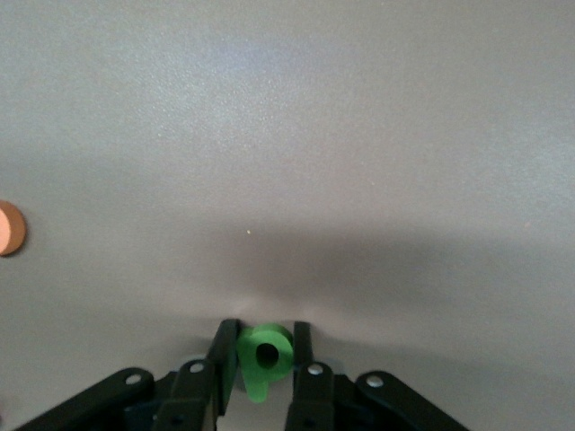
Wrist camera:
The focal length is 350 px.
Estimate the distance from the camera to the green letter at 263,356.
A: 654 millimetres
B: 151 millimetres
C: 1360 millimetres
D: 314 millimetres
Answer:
B: 151 millimetres
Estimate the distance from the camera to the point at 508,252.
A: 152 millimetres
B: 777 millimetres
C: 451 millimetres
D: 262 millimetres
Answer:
A: 152 millimetres
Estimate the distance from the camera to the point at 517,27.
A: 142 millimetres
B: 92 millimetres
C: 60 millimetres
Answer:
A: 142 millimetres
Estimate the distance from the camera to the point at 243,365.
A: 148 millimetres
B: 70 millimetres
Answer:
A: 148 millimetres
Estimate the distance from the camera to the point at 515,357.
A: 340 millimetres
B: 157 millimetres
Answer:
B: 157 millimetres
